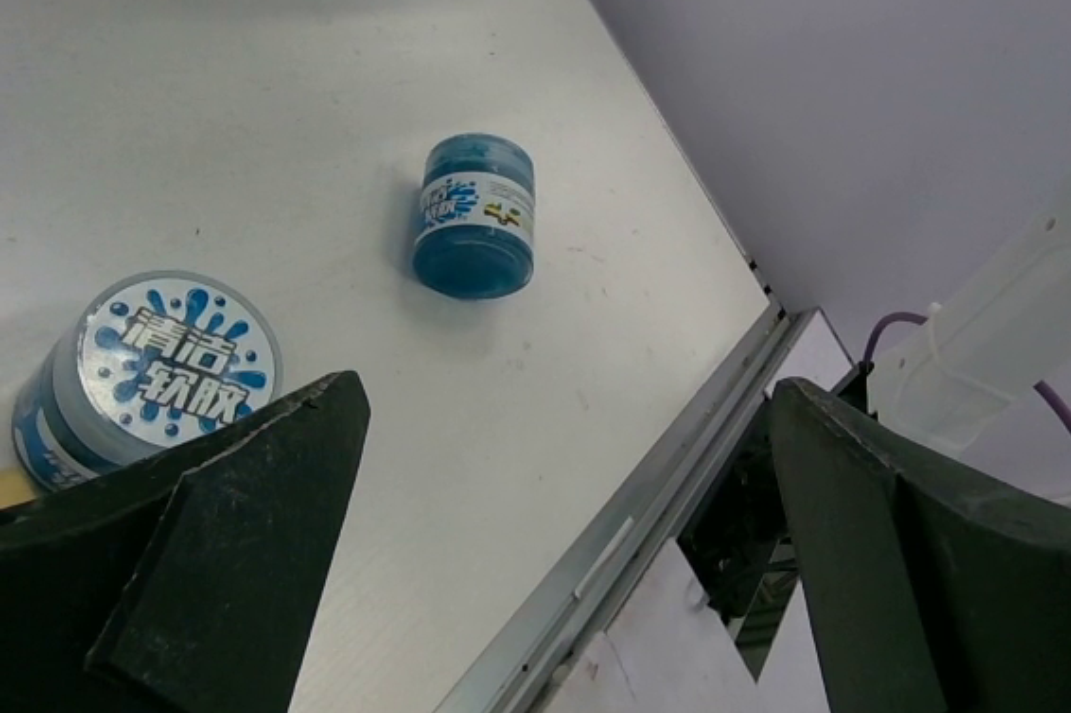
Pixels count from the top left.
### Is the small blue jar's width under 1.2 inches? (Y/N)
N.

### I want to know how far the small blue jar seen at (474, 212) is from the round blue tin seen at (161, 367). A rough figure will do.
7 inches.

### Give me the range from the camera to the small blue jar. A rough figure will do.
15 inches.

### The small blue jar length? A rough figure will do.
4 inches.

